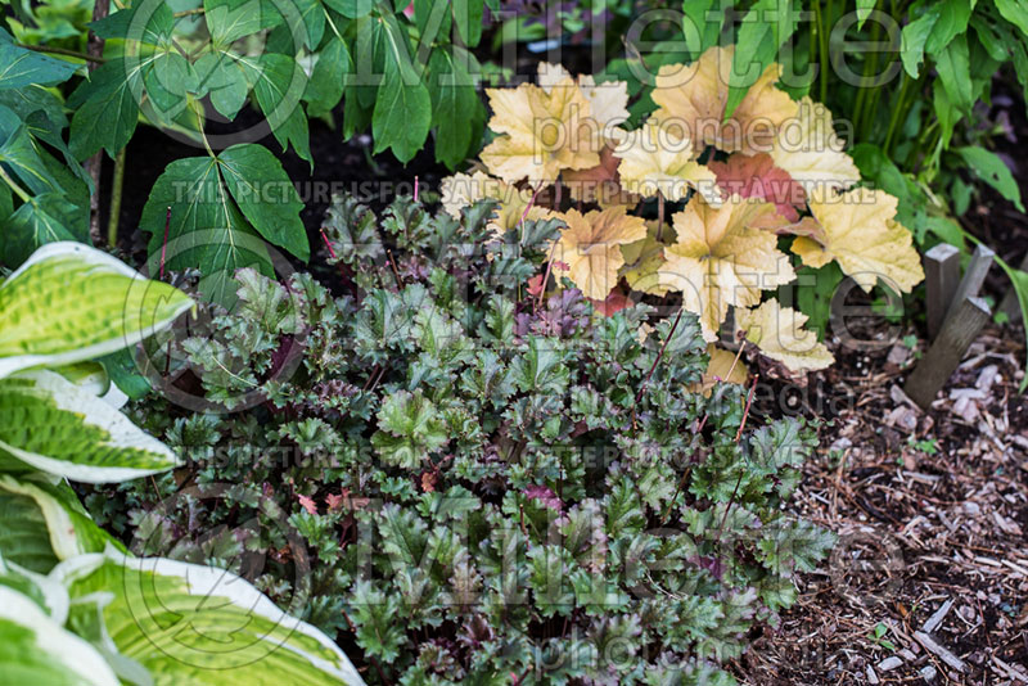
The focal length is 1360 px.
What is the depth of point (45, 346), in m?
0.721
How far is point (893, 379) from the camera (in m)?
1.133
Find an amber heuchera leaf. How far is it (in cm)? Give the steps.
Pixel: (711, 99)
Edge pixels: (657, 85), (793, 117)
Apparent size = sqrt((793 - 657)**2 + (117 - 85)**2) = 140 px
Actual size ~ 11.2 cm
Depth = focal length * actual size / apparent size = 1360 * 11.2 / 140 = 108.8 cm
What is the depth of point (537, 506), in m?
0.827
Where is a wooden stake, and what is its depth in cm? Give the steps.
Pixel: (947, 351)
Edge pixels: (914, 401), (982, 299)
Apparent size = sqrt((982 - 914)**2 + (401 - 299)**2) = 123 px
Actual size ~ 9.7 cm
Depth = focal length * actual size / apparent size = 1360 * 9.7 / 123 = 107.3 cm
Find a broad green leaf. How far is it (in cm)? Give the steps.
Pixel: (201, 228)
Edge pixels: (165, 168), (234, 296)
Apparent size = sqrt((234 - 165)**2 + (296 - 168)**2) = 145 px
Actual size ~ 9.7 cm
Depth = focal length * actual size / apparent size = 1360 * 9.7 / 145 = 91.0 cm
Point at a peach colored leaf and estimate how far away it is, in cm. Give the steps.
Pixel: (725, 257)
Edge pixels: (685, 307), (767, 203)
Apparent size = sqrt((767 - 685)**2 + (307 - 203)**2) = 132 px
Actual size ~ 10.0 cm
Depth = focal length * actual size / apparent size = 1360 * 10.0 / 132 = 103.0 cm
